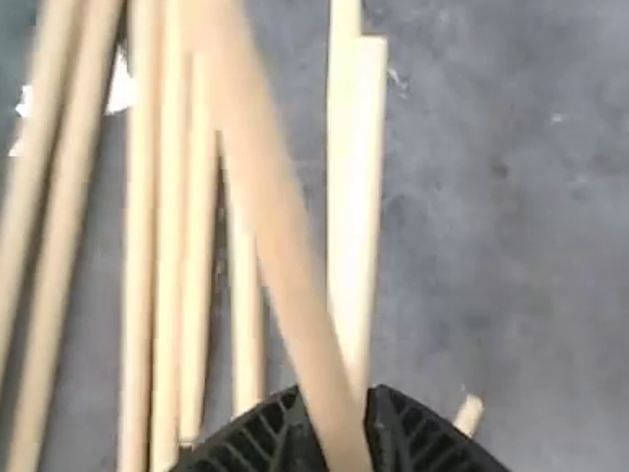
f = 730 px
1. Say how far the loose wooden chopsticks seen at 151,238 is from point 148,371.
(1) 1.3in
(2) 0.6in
1
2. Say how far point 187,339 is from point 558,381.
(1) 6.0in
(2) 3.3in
2
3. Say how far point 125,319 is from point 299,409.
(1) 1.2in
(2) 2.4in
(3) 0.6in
2
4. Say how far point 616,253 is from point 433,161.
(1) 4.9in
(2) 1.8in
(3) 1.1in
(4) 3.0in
2
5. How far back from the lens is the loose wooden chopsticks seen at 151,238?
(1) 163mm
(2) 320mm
1
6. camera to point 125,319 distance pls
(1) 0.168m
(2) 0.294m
1
